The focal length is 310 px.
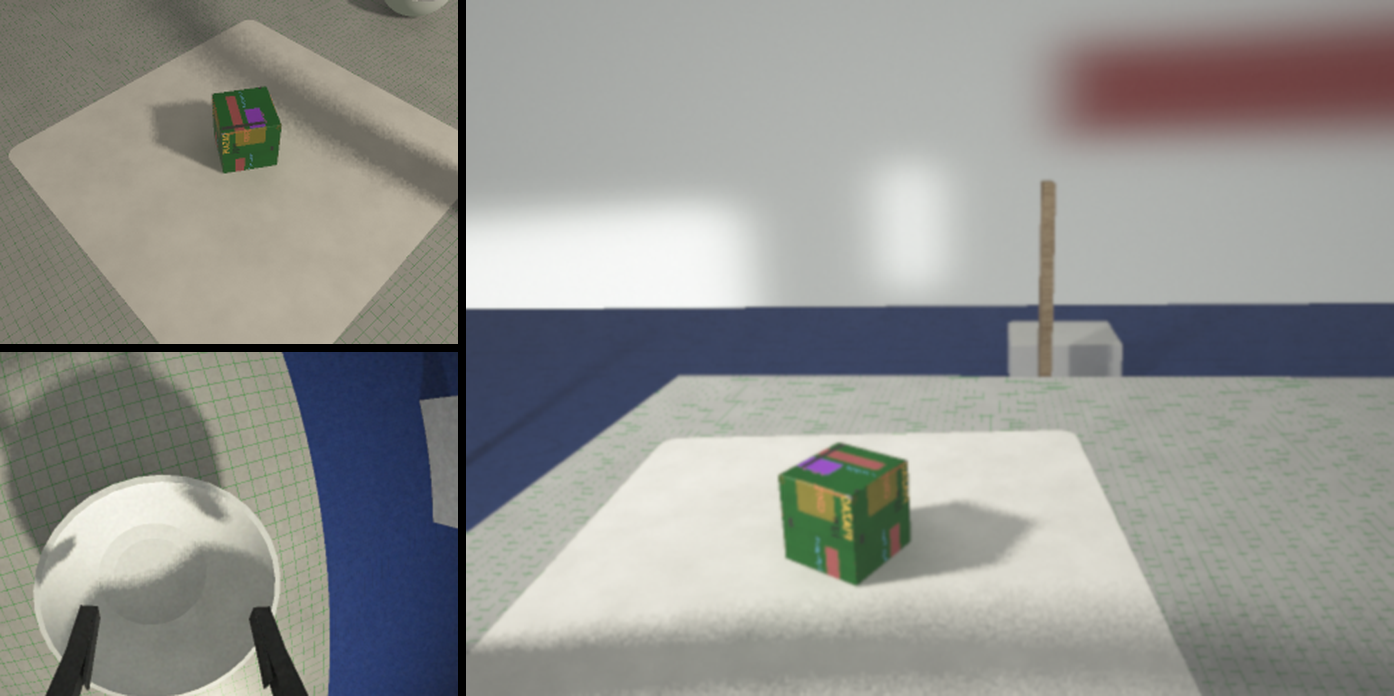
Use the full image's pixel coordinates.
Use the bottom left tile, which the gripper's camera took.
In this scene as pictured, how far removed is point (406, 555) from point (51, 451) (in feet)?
5.689

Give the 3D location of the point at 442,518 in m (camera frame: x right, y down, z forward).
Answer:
(1.228, -0.025, 1.455)

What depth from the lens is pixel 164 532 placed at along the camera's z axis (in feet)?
0.554

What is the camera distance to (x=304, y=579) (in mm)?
215

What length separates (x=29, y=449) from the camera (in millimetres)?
138

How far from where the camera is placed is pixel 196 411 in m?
0.167

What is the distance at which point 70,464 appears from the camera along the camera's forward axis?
14.8cm

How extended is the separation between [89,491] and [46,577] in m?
0.056

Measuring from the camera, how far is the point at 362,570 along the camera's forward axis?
1.367m

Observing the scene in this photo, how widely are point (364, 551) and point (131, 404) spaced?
139.6 centimetres

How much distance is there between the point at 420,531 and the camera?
4.908 ft

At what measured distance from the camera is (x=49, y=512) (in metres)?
0.148

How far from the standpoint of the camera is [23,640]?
154 millimetres

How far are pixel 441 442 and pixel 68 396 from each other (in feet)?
5.698

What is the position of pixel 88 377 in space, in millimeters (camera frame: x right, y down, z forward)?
(-74, -82, 142)

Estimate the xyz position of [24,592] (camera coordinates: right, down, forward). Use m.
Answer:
(-0.120, 0.042, 0.150)
